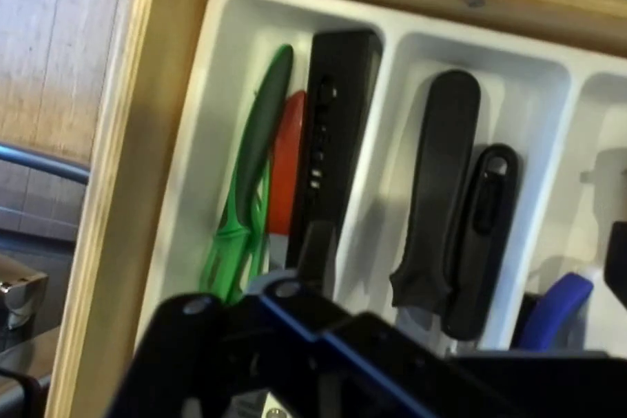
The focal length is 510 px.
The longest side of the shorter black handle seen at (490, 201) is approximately 11.0 centimeters.
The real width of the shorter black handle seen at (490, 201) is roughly 2.5 centimeters.
